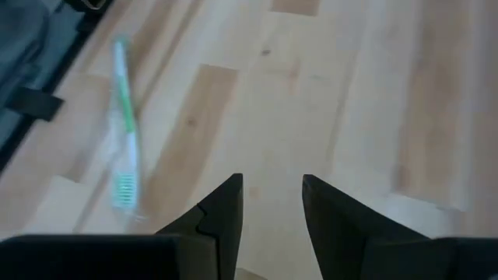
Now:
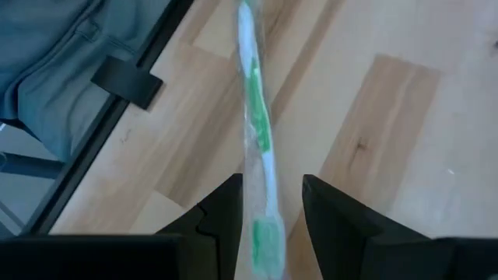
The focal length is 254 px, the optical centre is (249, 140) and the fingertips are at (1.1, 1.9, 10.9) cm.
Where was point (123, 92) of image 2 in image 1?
[31, 111]
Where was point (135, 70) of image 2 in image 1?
[42, 94]
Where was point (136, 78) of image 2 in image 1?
[42, 100]
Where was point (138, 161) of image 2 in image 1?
[43, 157]
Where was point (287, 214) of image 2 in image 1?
[142, 171]
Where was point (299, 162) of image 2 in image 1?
[152, 138]
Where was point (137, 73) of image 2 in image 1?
[43, 96]
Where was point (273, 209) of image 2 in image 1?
[132, 168]
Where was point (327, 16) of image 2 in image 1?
[174, 43]
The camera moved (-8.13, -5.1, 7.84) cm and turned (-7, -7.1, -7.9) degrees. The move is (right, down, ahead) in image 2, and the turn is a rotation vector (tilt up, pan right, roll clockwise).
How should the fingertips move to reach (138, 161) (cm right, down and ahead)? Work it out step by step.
Match in image 1: (43, 157)
Lens distortion: small
With the camera's turn undone = (43, 157) rotated by (7, 7.1, 7.9) degrees = (91, 102)
Shift in y = 102 − 161 = -59 px
Pixels from centre = 102 − 140 = -38 px
Depth = (focal length × move down − pixels from centre × move ahead) ÷ shift = (254 × (-5.1) − (-38) × 7.84) ÷ (-59) = (-1295.4 − (-297.92)) ÷ (-59) = -997.48 ÷ (-59) = 16.9 cm
Right of the camera = (x − centre x) × depth ÷ focal length = (138 − 249) × 16.9 ÷ 254 = -7.4 cm
Down from the camera = (y − centre y) × depth ÷ focal length = (161 − 140) × 16.9 ÷ 254 = 1.4 cm
Offset = (right, down, depth) − fingertips = (-7.4, 1.4, 16.9) − (1.1, 1.9, 10.9) = (-8.5, -0.5, 6.0) cm
Between the fingers? no
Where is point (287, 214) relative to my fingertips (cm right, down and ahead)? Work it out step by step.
Match in image 1: (142, 171)
Lens distortion: small
With the camera's turn undone = (142, 171) rotated by (7, 7.1, 7.9) degrees = (177, 127)
Shift in x = 177 − 287 = -110 px
Pixels from centre = 177 − 249 = -72 px
Depth = (focal length × move right − pixels from centre × move ahead) ÷ shift = (254 × (-8.13) − (-72) × 7.84) ÷ (-110) = (-2065.02 − (-564.48)) ÷ (-110) = -1500.54 ÷ (-110) = 13.6 cm
Right of the camera = (x − centre x) × depth ÷ focal length = (287 − 249) × 13.6 ÷ 254 = 2.0 cm
Down from the camera = (y − centre y) × depth ÷ focal length = (214 − 140) × 13.6 ÷ 254 = 4.0 cm
Offset = (right, down, depth) − fingertips = (2.0, 4.0, 13.6) − (1.1, 1.9, 10.9) = (0.9, 2.1, 2.7) cm
Between the fingers? no
